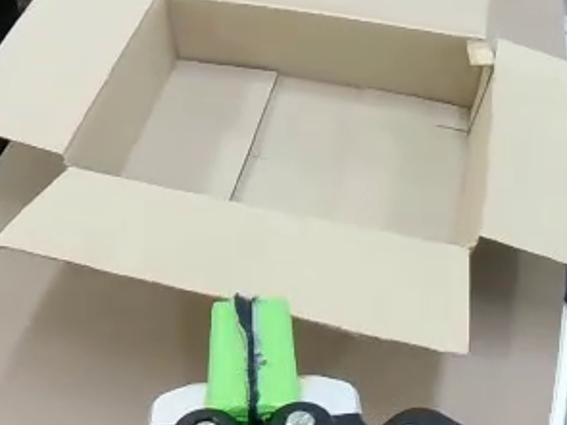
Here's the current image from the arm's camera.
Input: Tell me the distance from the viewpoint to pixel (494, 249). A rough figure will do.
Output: Roughly 65cm.
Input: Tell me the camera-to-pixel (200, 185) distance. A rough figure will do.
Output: Roughly 69cm.
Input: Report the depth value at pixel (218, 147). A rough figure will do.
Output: Roughly 72cm.
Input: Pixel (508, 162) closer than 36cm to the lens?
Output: No.
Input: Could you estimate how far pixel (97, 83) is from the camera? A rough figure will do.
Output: Roughly 63cm.
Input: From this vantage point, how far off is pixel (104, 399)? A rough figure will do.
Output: Roughly 57cm.
